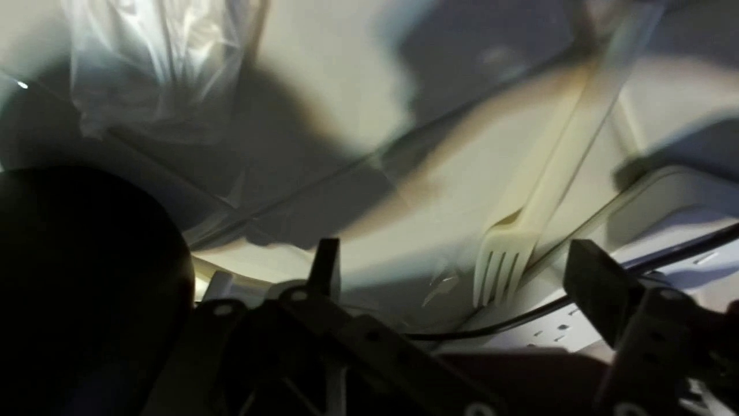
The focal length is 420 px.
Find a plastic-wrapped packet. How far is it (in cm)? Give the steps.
Pixel: (160, 49)
Endpoints: (71, 72), (239, 72)
Size in pixels = 239 - 71 = 168 px
Physical size ~ 4.8 cm
Depth = focal length * physical size / size in pixels = 420 * 4.8 / 168 = 12.0 cm
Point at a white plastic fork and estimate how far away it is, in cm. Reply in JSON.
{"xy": [511, 236], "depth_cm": 19.3}
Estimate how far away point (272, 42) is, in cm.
12.6
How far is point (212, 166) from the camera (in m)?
0.172
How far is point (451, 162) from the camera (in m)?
0.160
